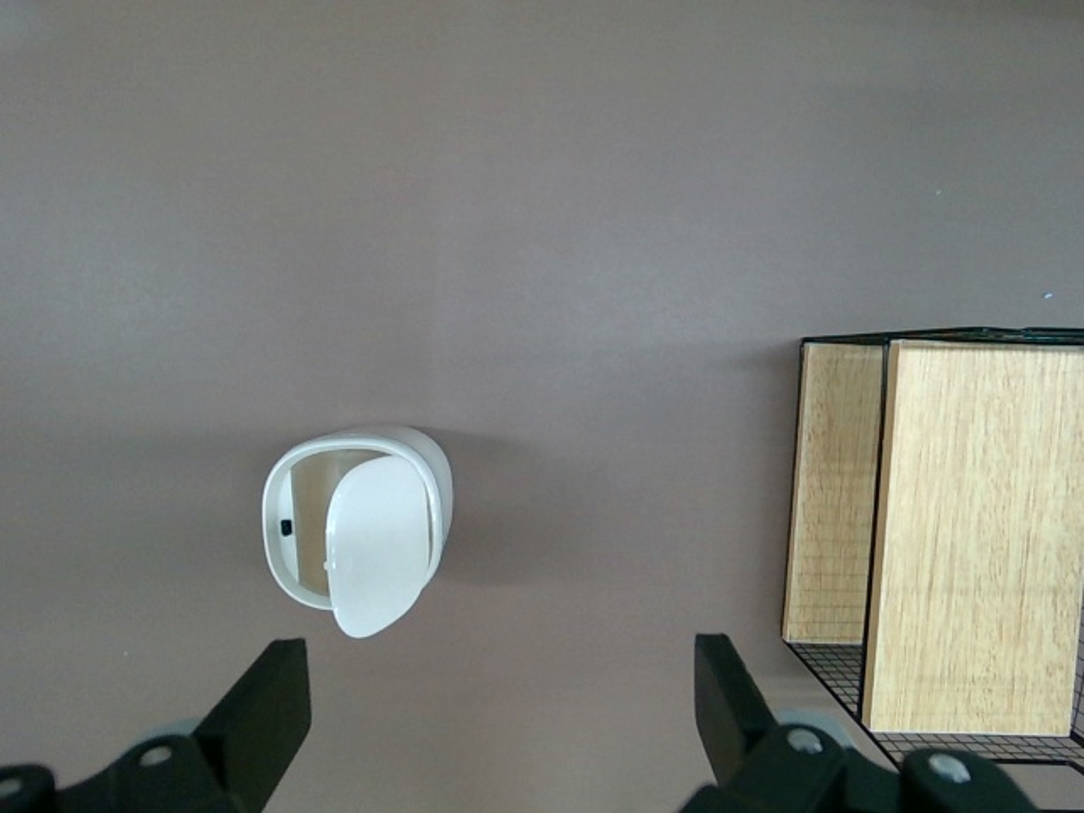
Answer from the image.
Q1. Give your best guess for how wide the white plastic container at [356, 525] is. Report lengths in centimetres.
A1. 13.5

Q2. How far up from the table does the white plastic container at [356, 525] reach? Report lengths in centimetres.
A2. 23.4

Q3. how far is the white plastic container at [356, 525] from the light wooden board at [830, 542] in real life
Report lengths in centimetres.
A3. 43.6

